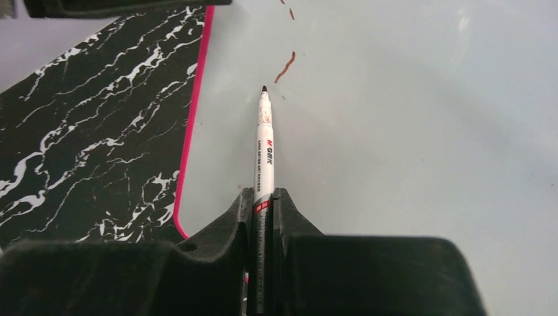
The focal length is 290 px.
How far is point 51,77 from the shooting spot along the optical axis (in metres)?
0.37

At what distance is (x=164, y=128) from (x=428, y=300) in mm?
356

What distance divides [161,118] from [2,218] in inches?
7.73

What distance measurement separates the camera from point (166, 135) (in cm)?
34.2

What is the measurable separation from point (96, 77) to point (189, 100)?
0.13 m

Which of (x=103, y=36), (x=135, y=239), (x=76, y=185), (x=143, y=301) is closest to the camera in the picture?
(x=143, y=301)

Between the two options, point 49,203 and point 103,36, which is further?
point 103,36

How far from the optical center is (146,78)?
0.37 m

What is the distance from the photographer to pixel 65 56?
15.16 inches

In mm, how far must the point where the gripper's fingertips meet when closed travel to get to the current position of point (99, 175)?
263

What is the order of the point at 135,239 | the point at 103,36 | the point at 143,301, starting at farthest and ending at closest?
the point at 103,36
the point at 135,239
the point at 143,301

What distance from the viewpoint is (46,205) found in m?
0.31

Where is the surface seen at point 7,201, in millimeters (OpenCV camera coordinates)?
(-301, 44, 312)

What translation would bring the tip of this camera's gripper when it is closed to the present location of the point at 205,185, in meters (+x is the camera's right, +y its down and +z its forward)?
(-0.048, 0.001, 0.067)

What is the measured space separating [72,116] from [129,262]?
0.40 m

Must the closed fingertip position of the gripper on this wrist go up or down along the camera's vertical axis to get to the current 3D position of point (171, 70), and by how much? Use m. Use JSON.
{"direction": "up", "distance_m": 0.138}

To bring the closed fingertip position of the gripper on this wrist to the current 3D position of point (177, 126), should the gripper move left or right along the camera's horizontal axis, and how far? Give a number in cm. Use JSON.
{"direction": "left", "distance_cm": 11.6}

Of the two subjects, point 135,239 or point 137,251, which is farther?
point 135,239

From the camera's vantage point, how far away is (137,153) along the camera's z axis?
334mm

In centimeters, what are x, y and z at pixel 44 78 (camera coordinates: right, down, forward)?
(-31.0, -10.9, 37.2)

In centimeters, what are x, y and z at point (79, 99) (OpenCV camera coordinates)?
(-25.5, -7.8, 36.1)

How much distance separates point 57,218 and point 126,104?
15.1cm

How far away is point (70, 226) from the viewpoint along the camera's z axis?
30.2 centimetres

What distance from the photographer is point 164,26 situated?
40.6cm

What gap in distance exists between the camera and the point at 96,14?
0.357 ft

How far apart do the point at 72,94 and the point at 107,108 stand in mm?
55

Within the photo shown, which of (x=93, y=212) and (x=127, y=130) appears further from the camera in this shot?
(x=127, y=130)
